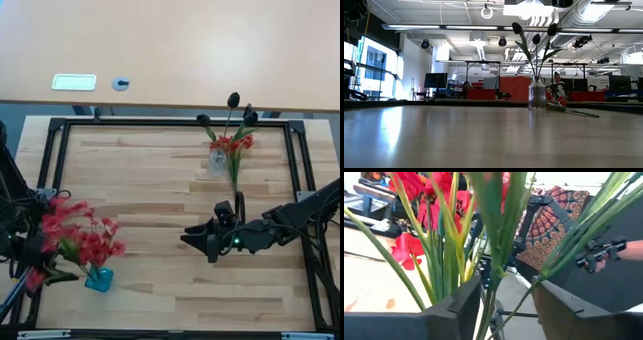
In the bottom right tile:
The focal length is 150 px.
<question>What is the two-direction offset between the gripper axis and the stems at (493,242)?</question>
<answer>0.011 m left; 0.031 m up.</answer>
